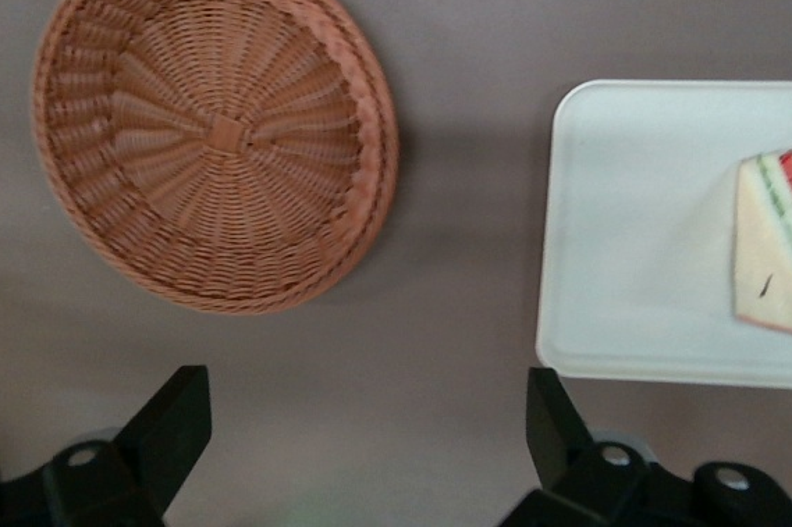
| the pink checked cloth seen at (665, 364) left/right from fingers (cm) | Pink checked cloth not visible. |
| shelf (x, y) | Not in view. |
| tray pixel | (618, 277) |
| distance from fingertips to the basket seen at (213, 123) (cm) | 34.9 |
